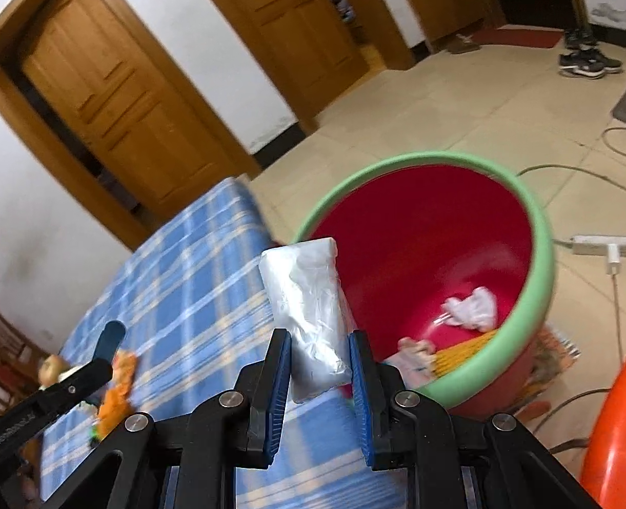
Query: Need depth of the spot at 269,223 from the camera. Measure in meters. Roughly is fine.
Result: 1.48 m
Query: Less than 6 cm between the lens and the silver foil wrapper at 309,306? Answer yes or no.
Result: no
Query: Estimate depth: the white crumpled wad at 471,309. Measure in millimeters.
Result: 378 mm
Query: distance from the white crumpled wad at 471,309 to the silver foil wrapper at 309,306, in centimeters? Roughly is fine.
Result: 33 cm
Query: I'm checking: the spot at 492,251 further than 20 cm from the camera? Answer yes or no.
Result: yes
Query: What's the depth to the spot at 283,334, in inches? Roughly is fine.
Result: 4 in
